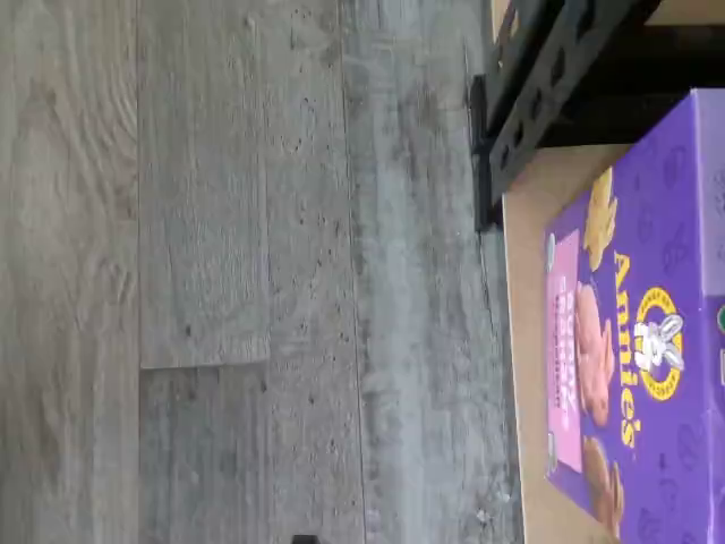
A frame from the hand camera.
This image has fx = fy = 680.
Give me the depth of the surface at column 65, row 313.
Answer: About 46.4 centimeters
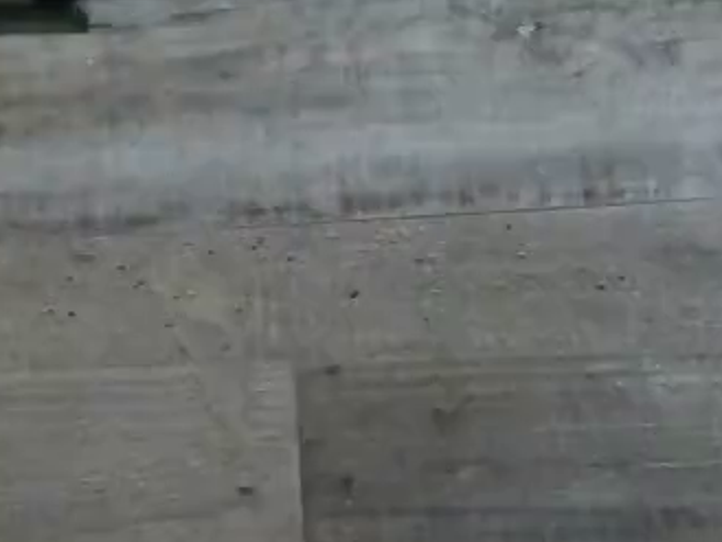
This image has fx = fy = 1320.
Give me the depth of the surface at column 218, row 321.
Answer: About 55.7 centimeters
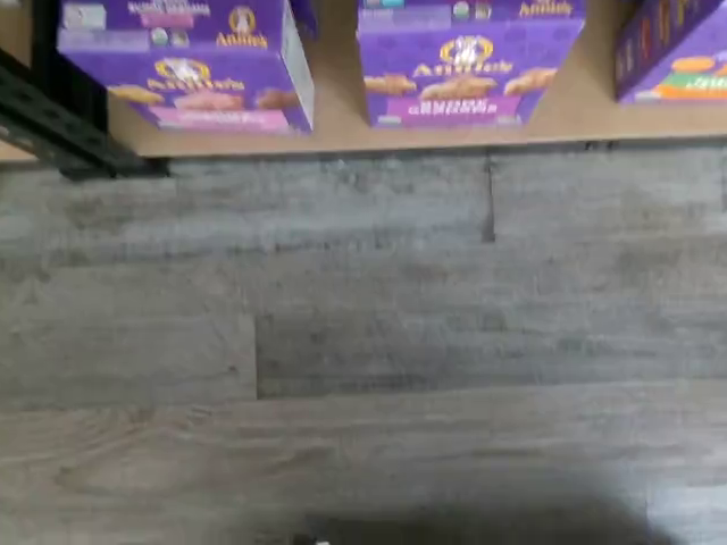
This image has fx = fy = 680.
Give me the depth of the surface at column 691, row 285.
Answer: About 66.4 centimeters
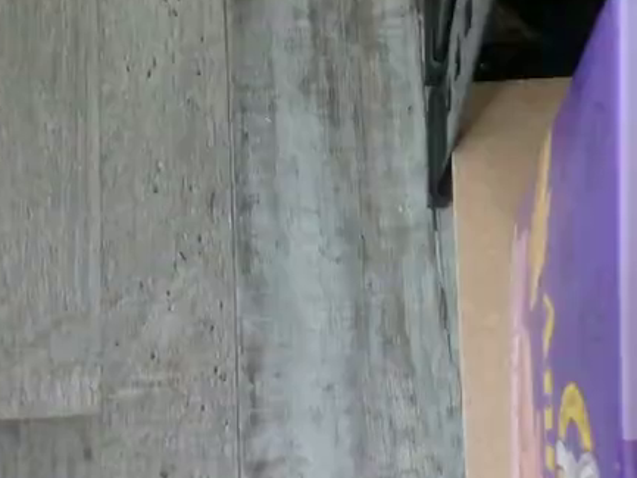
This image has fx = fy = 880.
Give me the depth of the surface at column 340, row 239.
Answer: About 38.3 centimeters
